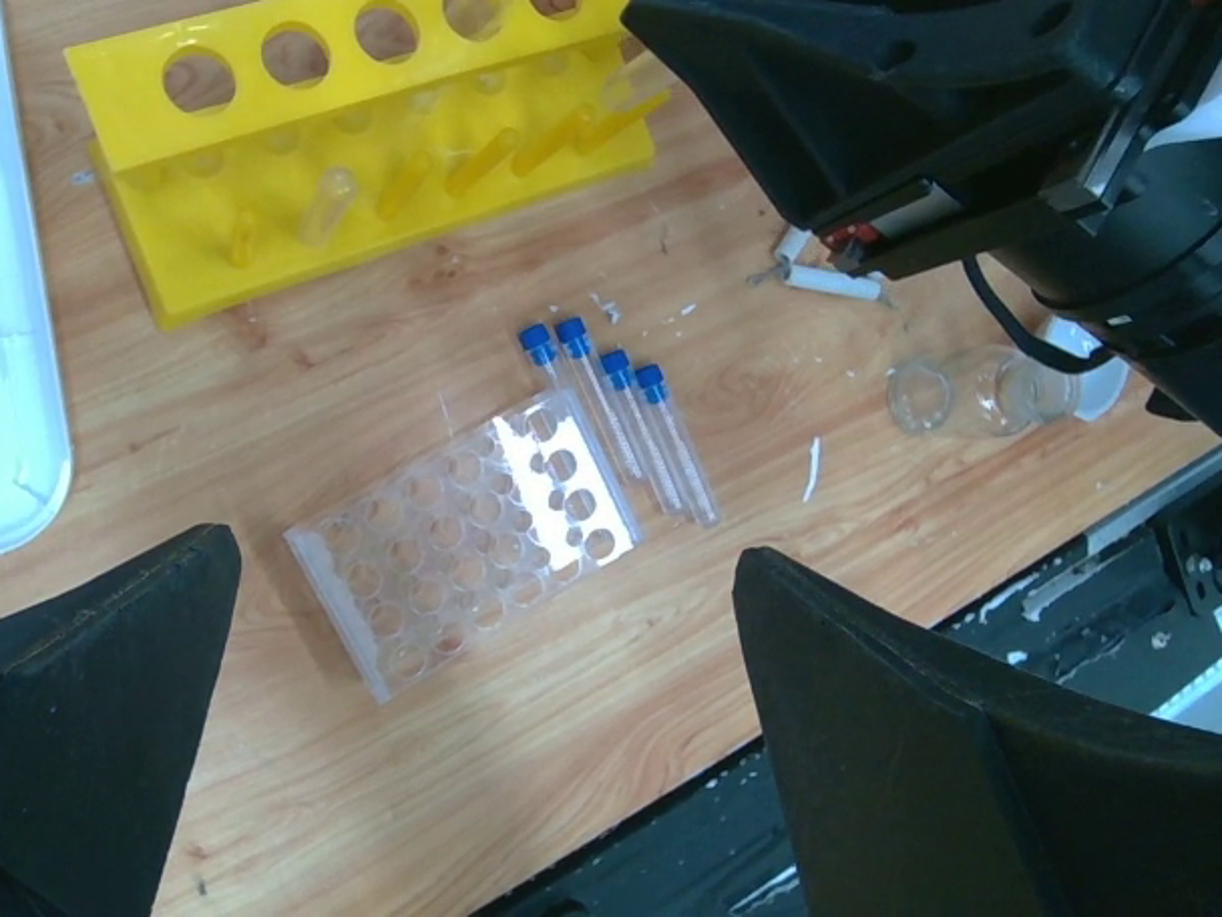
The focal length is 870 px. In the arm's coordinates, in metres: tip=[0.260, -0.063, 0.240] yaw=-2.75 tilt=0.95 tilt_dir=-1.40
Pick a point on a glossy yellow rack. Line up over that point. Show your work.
Glossy yellow rack: pixel (443, 121)
Where the gripper would land: (331, 507)
Error right in the image ≈ 0.033 m
Error up in the image ≈ 0.150 m
Image right, in the arm's axes = (cos(yaw), sin(yaw)) = (cos(-2.75), sin(-2.75)) = (-0.924, -0.382)
Image up, in the arm's axes = (-sin(yaw), cos(yaw)) = (0.382, -0.924)
Move = error right × image right + error up × image up = 0.033 × (-0.924, -0.382) + 0.150 × (0.382, -0.924) = (0.027, -0.151) m
Target = tip + move = (0.260, -0.063) + (0.027, -0.151) = (0.287, -0.214) m
Length of the move = √(0.027² + (-0.151)²) = 0.153 m
Already lined up (within 0.02 m)? 0.153 ≥ 0.02, so no
